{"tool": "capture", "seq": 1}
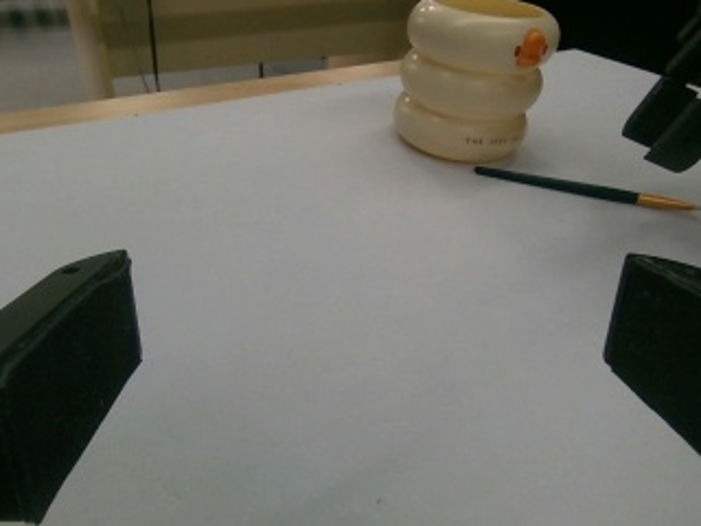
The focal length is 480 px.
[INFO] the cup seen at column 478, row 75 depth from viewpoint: 12.7 inches
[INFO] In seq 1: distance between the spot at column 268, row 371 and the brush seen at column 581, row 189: 10.3 inches
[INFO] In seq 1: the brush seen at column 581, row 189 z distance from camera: 13.4 inches
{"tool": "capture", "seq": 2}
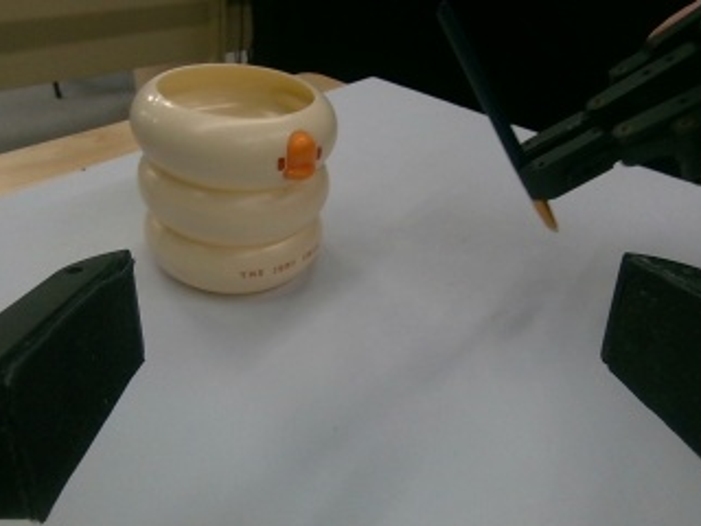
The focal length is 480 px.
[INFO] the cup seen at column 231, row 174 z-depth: 8.3 inches
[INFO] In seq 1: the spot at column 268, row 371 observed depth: 7.7 inches
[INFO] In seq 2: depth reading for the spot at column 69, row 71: 54.6 inches
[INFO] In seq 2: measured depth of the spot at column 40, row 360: 2.4 inches
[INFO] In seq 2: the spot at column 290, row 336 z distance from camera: 9.6 inches
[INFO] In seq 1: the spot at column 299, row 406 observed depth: 7.2 inches
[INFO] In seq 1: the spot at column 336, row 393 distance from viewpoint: 7.5 inches
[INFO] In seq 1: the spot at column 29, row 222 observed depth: 9.9 inches
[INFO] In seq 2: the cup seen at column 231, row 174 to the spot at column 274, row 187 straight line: 0.9 inches
